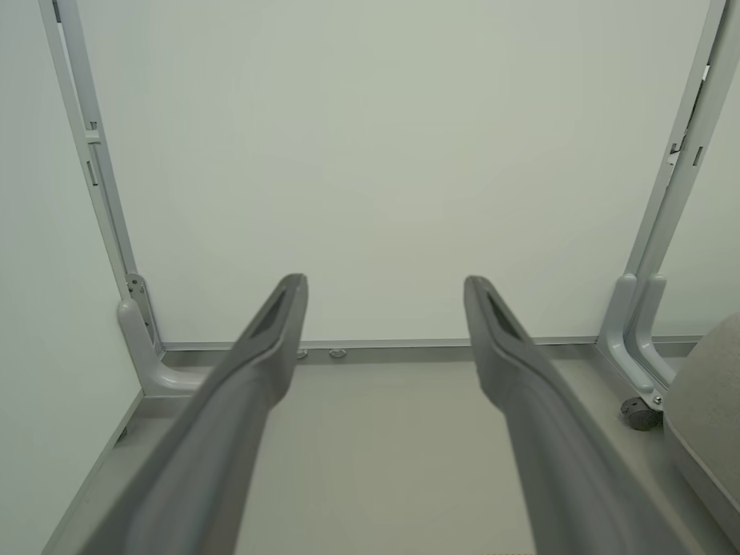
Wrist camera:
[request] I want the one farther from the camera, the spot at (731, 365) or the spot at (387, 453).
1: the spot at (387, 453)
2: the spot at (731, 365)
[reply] 1
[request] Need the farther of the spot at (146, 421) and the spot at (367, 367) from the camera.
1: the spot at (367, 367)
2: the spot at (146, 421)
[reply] 1
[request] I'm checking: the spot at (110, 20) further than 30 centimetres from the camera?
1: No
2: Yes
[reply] 2
